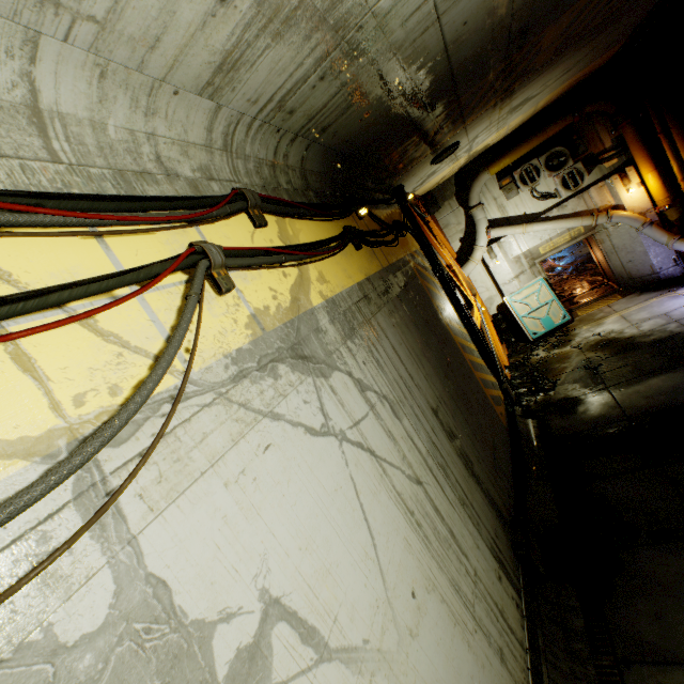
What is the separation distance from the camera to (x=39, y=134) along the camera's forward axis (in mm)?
1841

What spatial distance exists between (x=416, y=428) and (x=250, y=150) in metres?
3.50

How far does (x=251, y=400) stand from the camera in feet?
7.39

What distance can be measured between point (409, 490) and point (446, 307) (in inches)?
223

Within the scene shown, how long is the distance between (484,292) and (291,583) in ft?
47.3

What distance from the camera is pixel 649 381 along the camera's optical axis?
7.87 metres

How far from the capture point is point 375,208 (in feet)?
22.8

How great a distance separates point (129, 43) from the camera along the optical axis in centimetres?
195

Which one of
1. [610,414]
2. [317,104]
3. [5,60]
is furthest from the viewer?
[610,414]

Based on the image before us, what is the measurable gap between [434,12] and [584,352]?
1042 centimetres

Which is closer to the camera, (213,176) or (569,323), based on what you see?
(213,176)

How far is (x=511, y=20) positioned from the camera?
4.38 meters

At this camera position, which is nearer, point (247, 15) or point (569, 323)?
point (247, 15)

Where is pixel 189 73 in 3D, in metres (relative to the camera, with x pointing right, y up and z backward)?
(-1.05, 1.85, -2.36)

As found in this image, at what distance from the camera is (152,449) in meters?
1.55

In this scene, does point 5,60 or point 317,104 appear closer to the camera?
point 5,60

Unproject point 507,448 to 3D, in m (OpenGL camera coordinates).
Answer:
(3.35, -2.16, -6.93)

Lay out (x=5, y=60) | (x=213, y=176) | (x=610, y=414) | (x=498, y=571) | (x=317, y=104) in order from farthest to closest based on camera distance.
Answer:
(x=610, y=414)
(x=498, y=571)
(x=317, y=104)
(x=213, y=176)
(x=5, y=60)

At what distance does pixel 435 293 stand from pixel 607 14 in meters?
5.87

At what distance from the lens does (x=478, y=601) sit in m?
3.43

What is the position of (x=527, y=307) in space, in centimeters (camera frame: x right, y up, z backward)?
(715, 134, -1318)

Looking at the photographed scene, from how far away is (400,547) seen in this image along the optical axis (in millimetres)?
2812

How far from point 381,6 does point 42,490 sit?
3911mm
